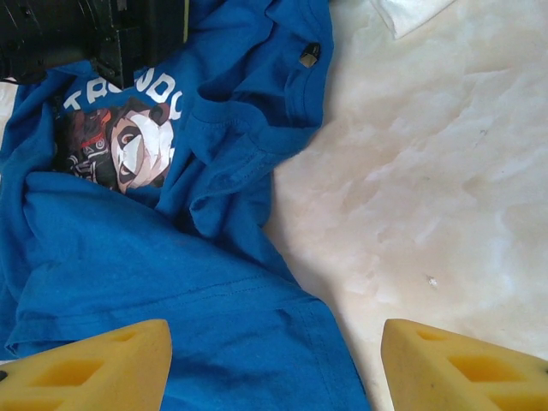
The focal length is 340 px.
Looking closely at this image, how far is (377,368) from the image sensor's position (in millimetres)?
186

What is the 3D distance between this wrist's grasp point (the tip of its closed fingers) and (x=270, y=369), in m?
0.122

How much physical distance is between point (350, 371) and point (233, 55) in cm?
24.3

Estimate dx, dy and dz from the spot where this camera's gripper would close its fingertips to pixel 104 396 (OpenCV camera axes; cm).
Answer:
(-3.1, -0.2, -3.4)

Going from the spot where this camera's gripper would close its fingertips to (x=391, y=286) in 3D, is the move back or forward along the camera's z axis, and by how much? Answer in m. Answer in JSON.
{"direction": "forward", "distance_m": 0.099}

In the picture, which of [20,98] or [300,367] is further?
[20,98]

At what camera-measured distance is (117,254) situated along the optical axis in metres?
0.242

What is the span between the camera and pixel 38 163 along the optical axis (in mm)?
323

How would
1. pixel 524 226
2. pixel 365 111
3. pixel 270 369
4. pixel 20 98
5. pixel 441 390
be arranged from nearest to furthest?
pixel 441 390 < pixel 524 226 < pixel 270 369 < pixel 365 111 < pixel 20 98

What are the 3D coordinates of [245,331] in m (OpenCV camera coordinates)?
(-0.018, 0.076, 0.209)

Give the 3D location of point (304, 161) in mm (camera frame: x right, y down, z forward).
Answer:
(21, -33, 233)

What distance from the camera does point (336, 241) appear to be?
0.693 feet

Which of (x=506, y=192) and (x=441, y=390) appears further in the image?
(x=506, y=192)

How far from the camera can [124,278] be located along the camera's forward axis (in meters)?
0.239

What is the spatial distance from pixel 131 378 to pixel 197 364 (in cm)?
16.0

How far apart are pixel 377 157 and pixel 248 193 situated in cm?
8.6

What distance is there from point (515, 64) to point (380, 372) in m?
0.190

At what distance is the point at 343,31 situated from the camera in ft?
0.795

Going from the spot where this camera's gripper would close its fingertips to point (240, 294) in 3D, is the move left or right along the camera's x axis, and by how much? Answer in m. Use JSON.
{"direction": "left", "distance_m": 0.022}

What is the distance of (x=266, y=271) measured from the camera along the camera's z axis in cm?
20.6

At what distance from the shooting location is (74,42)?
0.213 meters

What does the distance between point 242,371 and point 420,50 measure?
0.231 metres

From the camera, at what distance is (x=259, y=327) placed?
0.206 meters

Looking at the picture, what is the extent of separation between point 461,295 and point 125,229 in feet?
0.707

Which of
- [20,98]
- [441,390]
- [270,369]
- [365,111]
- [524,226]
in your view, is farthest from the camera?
[20,98]

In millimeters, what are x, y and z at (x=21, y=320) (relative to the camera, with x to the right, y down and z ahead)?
(-203, 90, 268)
